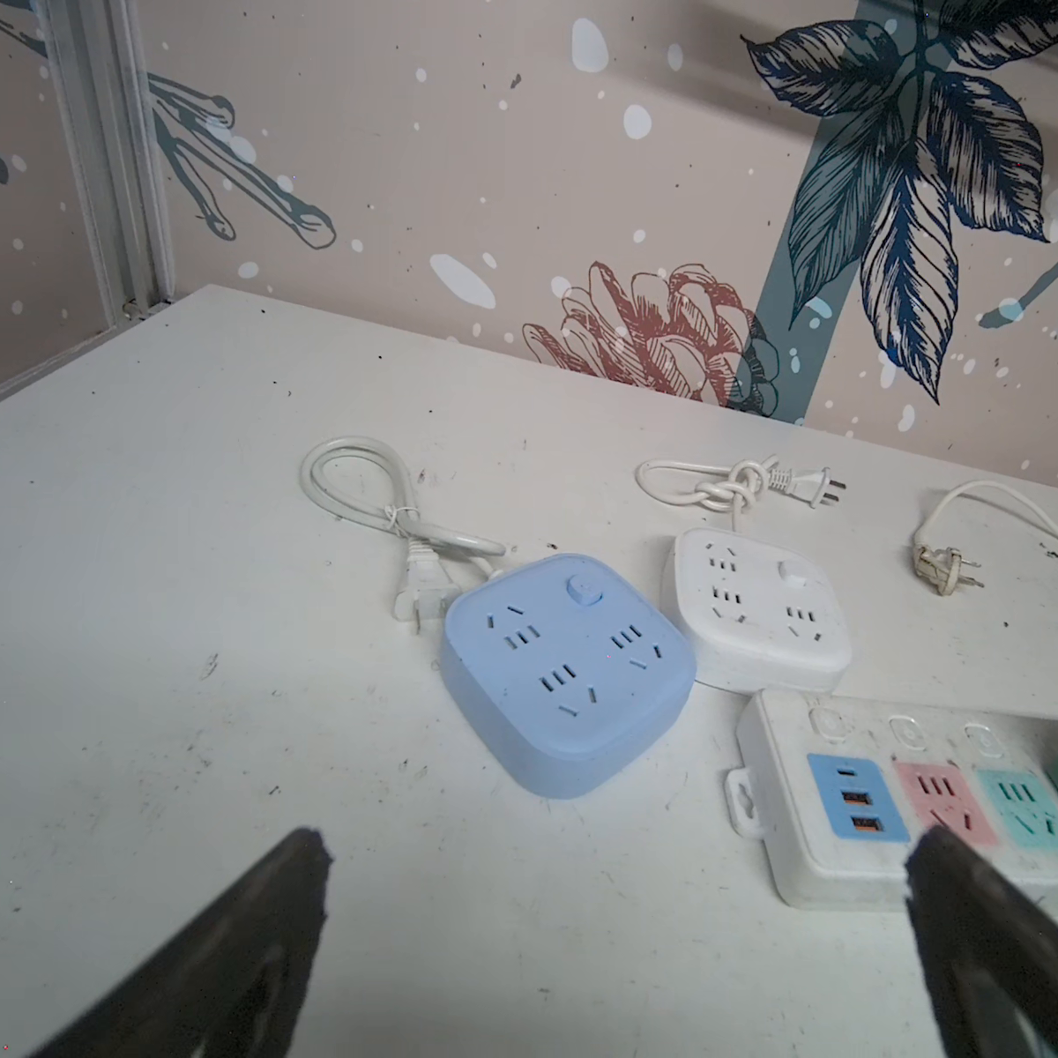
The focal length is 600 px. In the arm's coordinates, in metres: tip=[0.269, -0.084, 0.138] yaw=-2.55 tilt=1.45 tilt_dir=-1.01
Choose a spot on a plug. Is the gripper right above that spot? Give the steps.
Plug: at (427, 585)
Where the gripper would land: below the image
Gap right in the image ≈ -0.062 m
Gap up in the image ≈ 0.177 m
Image right, in the arm's axes = (cos(yaw), sin(yaw)) = (cos(-2.55), sin(-2.55)) = (-0.830, -0.558)
Image up, in the arm's axes = (-sin(yaw), cos(yaw)) = (0.558, -0.830)
Move = gap right · image right + gap up · image up = -0.062 · (-0.830, -0.558) + 0.177 · (0.558, -0.830) = (0.150, -0.112) m
New position = tip + move = (0.269, -0.084) + (0.150, -0.112) = (0.419, -0.196) m
Length of the move = √(0.150² + (-0.112)²) = 0.187 m
Lined up (within 0.02 m)? 0.187 ≥ 0.02, so no
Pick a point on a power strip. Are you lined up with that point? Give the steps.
Power strip: at (861, 769)
Where the gripper would land: below the image
Gap right in the image ≈ 0.136 m
Gap up in the image ≈ 0.102 m
Image right, in the arm's axes = (cos(yaw), sin(yaw)) = (cos(-2.55), sin(-2.55)) = (-0.830, -0.558)
Image up, in the arm's axes = (-sin(yaw), cos(yaw)) = (0.558, -0.830)
Move = gap right · image right + gap up · image up = 0.136 · (-0.830, -0.558) + 0.102 · (0.558, -0.830) = (-0.056, -0.161) m
New position = tip + move = (0.269, -0.084) + (-0.056, -0.161) = (0.213, -0.245) m
Length of the move = √((-0.056)² + (-0.161)²) = 0.170 m
Lined up (within 0.02 m)? 0.170 ≥ 0.02, so no
